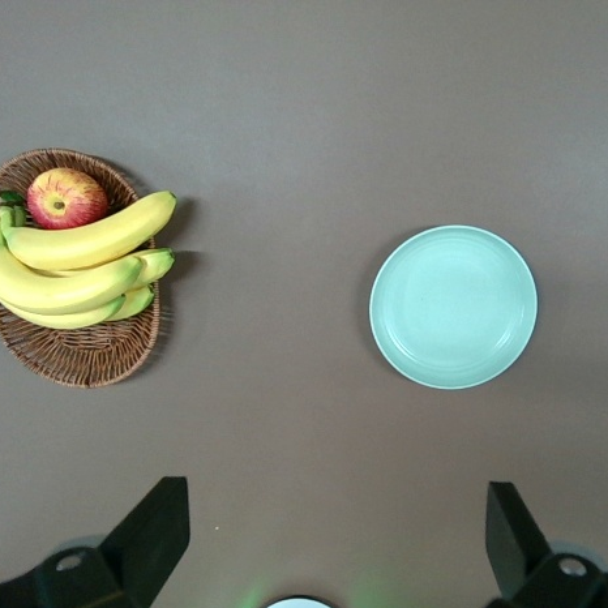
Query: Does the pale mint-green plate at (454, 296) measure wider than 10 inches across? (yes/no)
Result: No.
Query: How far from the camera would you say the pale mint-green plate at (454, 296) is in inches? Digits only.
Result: 24.3
